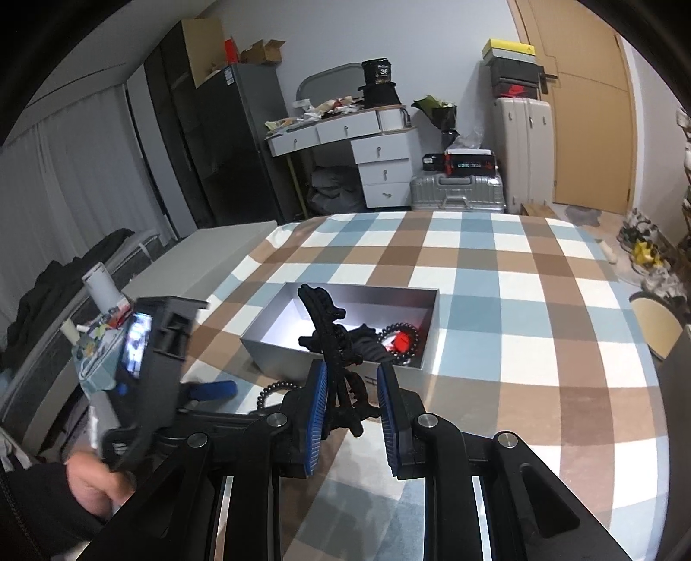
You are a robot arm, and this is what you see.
[request] Can you measure the black toothed hair clip @ (333,341) to the point at (503,168)? Roughly is fine.
[reply] 1.53 metres
[request] depth from camera for the black toothed hair clip @ (333,341)
Roughly is fine.
[reply] 0.14 metres
[request] Distance of the point at (176,417) from the lens? Roughly is fine.
[reply] 0.13 metres
[request] Say the depth of the point at (204,126). Roughly is fine.
[reply] 1.57 metres
[request] The point at (503,168) vs the point at (545,143), which is nearer the lens?
[reply] the point at (545,143)
[request] Give me the range from the camera to the point at (366,188). Roughly is fine.
[reply] 1.57 metres
[request] Does the point at (403,499) appear closer to the camera than the point at (536,224) in this picture?
[reply] yep
